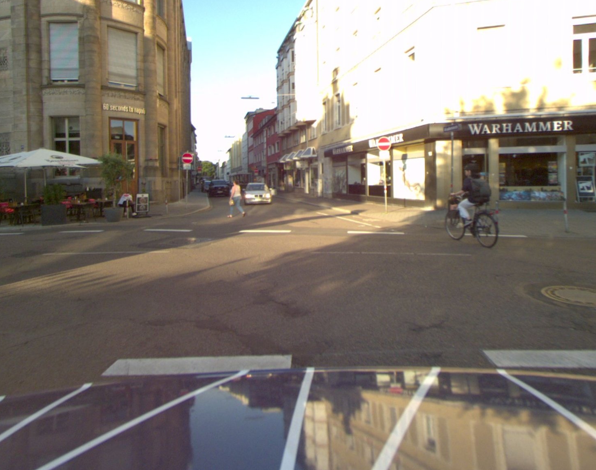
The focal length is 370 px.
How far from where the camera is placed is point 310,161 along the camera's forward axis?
35.4 meters

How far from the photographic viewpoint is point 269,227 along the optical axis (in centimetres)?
1252

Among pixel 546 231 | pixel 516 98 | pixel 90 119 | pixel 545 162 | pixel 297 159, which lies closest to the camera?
pixel 546 231

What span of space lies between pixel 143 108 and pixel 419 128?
1692 centimetres

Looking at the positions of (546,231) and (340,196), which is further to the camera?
(340,196)

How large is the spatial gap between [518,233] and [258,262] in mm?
7741

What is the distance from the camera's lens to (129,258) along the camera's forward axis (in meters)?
8.20

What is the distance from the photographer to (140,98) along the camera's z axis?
73.9 feet

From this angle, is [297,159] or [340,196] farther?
[297,159]

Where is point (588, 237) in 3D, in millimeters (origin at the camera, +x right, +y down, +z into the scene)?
(7591, 42, 9553)

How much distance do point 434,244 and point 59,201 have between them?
45.3 ft

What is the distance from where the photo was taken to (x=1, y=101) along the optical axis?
2136cm

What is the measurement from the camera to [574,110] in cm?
1323

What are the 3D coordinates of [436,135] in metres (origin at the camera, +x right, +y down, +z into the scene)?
(5.56, -4.01, 14.32)

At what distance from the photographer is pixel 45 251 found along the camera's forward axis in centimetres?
928

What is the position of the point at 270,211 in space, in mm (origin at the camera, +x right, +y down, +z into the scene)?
(-1418, -1314, 19378)

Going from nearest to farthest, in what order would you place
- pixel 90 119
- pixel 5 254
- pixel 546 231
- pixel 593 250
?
pixel 593 250 < pixel 5 254 < pixel 546 231 < pixel 90 119

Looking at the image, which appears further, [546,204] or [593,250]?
[546,204]

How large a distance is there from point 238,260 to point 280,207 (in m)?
14.2

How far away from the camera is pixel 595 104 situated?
42.8 feet

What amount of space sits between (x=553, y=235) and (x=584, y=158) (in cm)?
711

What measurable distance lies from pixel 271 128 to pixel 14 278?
157 ft

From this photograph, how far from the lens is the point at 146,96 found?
22712 mm
